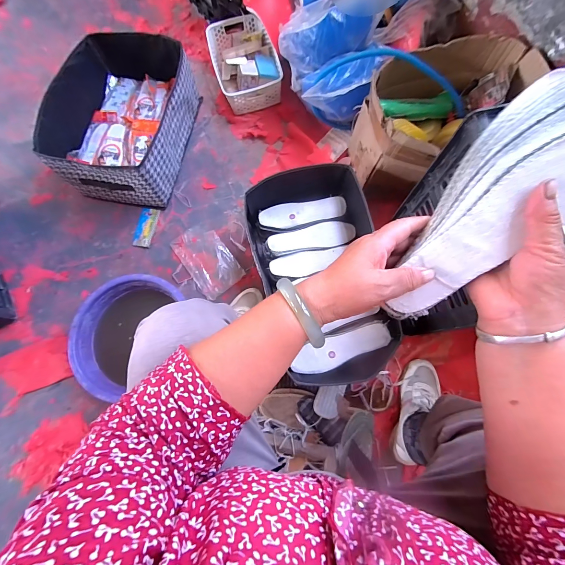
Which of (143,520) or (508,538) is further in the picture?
(508,538)

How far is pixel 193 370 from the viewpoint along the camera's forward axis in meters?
0.255

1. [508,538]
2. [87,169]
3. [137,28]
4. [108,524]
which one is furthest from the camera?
[137,28]

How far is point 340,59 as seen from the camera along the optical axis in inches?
29.09

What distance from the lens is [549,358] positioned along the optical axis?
0.229m

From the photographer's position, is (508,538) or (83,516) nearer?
(83,516)

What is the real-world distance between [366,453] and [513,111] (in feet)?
2.260

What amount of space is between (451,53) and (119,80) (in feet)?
3.176

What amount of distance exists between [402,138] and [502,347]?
0.520 meters

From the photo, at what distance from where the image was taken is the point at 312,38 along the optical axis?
716 mm

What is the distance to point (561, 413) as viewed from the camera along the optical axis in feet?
0.742

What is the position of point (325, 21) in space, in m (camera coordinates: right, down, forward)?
(0.102, -0.618, 0.691)

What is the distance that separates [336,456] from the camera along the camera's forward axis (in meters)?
0.683

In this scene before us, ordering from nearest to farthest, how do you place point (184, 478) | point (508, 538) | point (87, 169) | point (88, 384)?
point (184, 478)
point (508, 538)
point (88, 384)
point (87, 169)

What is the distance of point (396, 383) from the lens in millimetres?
735

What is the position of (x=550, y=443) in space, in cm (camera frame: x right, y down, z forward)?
(21.0, 12.6, 22.9)

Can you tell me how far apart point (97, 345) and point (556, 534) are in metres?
0.829

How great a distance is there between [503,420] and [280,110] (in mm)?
1004

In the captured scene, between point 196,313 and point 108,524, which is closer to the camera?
point 108,524

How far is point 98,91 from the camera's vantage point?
91.0 centimetres

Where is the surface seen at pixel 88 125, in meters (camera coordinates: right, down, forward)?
(-0.599, -0.483, 0.901)

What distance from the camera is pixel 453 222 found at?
24.6 cm

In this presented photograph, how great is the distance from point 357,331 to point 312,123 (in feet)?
2.355
